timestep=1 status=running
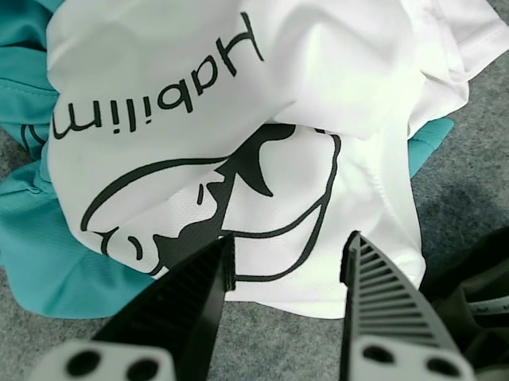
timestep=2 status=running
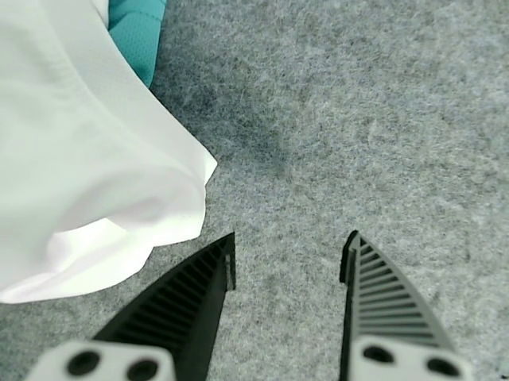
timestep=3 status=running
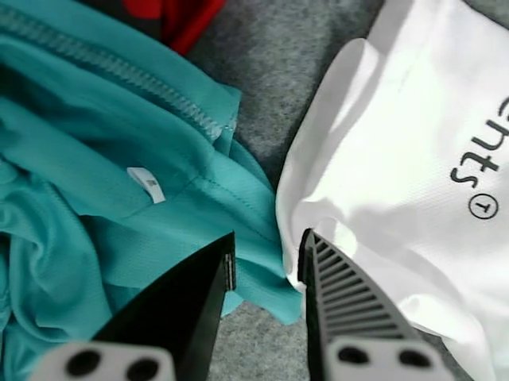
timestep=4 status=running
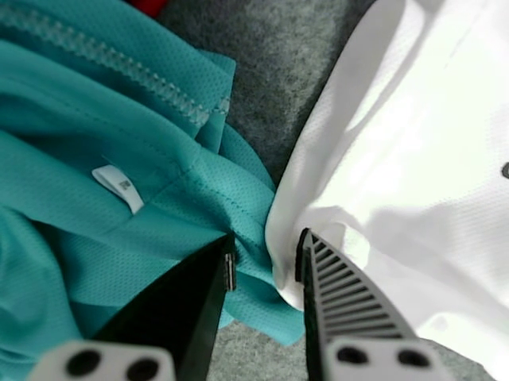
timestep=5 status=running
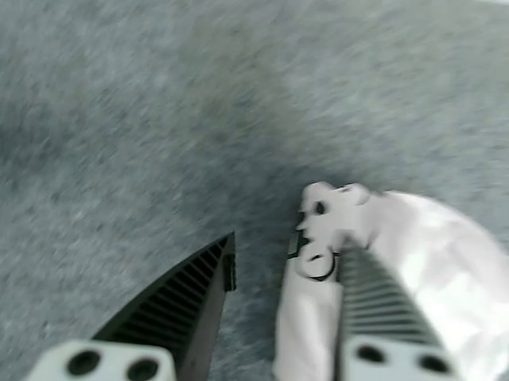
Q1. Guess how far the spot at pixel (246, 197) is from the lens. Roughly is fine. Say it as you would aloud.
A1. Two hundred fifty millimetres

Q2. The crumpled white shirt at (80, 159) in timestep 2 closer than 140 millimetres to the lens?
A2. Yep

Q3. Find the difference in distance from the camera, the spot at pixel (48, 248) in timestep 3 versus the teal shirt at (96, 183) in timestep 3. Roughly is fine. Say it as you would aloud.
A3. Twenty-five millimetres

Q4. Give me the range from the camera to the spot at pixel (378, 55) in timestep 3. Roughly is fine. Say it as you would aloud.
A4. One hundred forty millimetres

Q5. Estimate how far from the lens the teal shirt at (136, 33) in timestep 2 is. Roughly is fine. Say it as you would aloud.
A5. One hundred twenty-two millimetres

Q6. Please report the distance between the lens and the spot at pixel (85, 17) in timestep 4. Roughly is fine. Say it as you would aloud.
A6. Ninety-one millimetres

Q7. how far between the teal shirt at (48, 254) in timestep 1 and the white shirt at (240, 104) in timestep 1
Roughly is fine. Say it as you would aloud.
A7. One hundred sixteen millimetres

